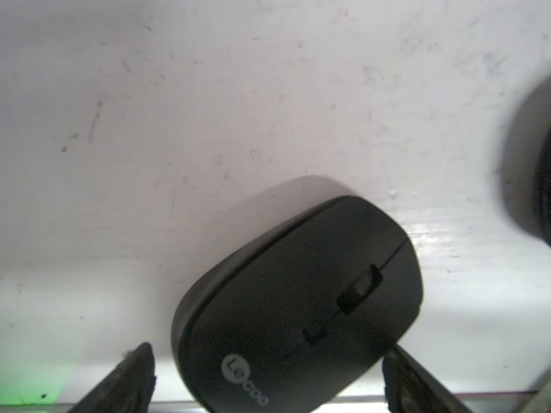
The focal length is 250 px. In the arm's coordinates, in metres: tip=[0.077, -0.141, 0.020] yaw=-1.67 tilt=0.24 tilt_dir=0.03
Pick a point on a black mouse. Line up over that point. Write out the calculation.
Black mouse: at (295, 314)
Spot straight below the gripper: (265, 353)
Gap right in the picture ≈ 0.010 m
Gap up in the picture ≈ 0.023 m
Picture right, in the arm's axes = (cos(yaw), sin(yaw)) = (cos(-1.67), sin(-1.67)) = (-0.099, -0.995)
Picture up, in the arm's axes = (-sin(yaw), cos(yaw)) = (0.995, -0.099)
Move = gap right × picture right + gap up × picture up = 0.010 × (-0.099, -0.995) + 0.023 × (0.995, -0.099) = (0.022, -0.012) m
Target = tip + move = (0.077, -0.141) + (0.022, -0.012) = (0.099, -0.153) m
Distance to move = √(0.022² + (-0.012)²) = 0.025 m
Lined up before moving (within 0.02 m)? 0.025 ≥ 0.02, so no
